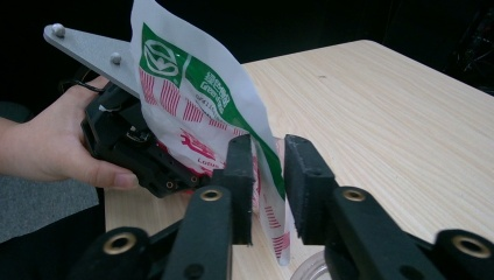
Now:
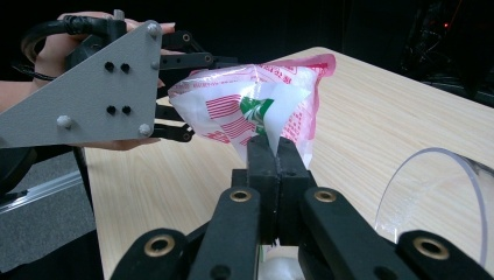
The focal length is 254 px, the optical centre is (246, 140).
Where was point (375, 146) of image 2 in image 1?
[436, 165]
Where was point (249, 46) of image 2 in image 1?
[283, 31]
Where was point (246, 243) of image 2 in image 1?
on the gripper
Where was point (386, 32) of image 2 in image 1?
[434, 33]
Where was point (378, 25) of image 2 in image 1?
[426, 24]
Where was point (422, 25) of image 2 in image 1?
[476, 29]
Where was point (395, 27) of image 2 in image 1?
[446, 29]
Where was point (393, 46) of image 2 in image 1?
[439, 50]
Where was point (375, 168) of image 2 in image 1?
[436, 193]
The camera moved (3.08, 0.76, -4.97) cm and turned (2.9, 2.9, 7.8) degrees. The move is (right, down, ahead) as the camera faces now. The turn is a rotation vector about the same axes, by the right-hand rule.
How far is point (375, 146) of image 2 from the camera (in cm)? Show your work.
Same point in image 1: (436, 165)
Lens distortion: small
With the camera's turn undone = (436, 165) rotated by (-2.9, -2.9, -7.8) degrees = (420, 152)
Disparity in x = 420 - 375 = 45 px
Pixels from centre = 420 - 246 = 174 px
Depth = (focal length × move right - pixels from centre × move ahead) / disparity = (254 × 3.08 - 174 × (-4.97)) / 45 = (782.32 - (-864.78)) / 45 = 1647.1 / 45 = 36.6 cm
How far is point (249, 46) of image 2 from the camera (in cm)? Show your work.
Same point in image 1: (283, 31)
Lens distortion: small
With the camera's turn undone = (283, 31) rotated by (-2.9, -2.9, -7.8) degrees = (256, 43)
Disparity in x = 256 - 249 = 7 px, too small to triangulate
Estimated depth ≈ 141.4 cm
